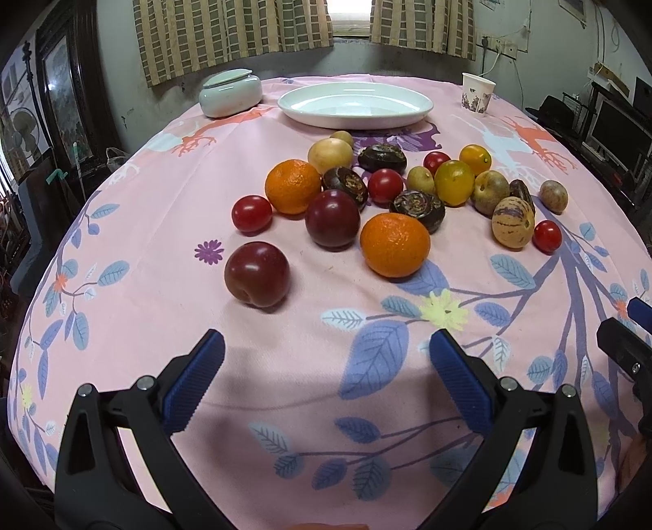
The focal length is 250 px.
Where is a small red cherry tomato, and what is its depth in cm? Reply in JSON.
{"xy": [252, 213], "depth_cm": 18.3}
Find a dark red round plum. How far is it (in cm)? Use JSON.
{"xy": [256, 274], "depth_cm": 13.3}
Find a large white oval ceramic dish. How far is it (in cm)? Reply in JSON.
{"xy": [354, 105], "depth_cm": 38.5}
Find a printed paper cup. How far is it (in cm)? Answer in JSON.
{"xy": [478, 94], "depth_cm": 34.0}
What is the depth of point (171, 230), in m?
0.204
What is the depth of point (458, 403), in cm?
7.5
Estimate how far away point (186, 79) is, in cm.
86.9
